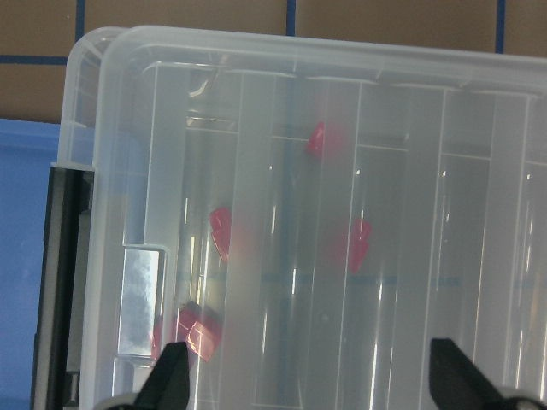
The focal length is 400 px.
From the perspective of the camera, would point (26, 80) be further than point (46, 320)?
Yes

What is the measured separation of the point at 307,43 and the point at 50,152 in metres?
0.32

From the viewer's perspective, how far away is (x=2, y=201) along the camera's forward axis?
0.43m

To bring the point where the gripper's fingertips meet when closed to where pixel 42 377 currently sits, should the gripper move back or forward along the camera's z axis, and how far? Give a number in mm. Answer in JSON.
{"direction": "forward", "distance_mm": 109}

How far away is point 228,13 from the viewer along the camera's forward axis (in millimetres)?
439

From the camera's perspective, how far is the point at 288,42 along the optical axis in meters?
0.28

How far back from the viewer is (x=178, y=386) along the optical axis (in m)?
0.13

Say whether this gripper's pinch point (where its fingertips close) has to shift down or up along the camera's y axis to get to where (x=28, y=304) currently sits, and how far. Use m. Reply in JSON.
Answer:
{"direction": "down", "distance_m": 0.050}

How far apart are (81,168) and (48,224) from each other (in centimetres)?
4.4

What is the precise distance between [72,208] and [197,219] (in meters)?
0.17

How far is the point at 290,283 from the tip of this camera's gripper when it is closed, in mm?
283

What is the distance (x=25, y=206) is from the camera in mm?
433

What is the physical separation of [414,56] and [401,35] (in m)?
0.19

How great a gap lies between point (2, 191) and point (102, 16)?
22.1 centimetres

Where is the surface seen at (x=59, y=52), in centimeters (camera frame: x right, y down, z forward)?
(-23.8, -16.9, 43.4)

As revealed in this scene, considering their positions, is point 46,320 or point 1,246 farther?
point 1,246

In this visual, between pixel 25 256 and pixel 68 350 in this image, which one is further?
pixel 25 256

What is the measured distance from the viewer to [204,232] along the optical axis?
1.440 feet

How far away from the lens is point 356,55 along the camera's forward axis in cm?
28.0

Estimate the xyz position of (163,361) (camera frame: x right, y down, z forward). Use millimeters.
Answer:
(-37, 51, 129)

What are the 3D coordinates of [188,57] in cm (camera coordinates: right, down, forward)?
(-6.7, -11.4, 30.3)

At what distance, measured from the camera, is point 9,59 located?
0.43 meters

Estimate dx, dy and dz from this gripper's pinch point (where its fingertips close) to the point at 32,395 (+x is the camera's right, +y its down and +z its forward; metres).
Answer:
(-0.179, 0.072, 0.110)

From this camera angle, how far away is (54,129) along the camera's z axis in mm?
412

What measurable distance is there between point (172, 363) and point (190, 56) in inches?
9.50
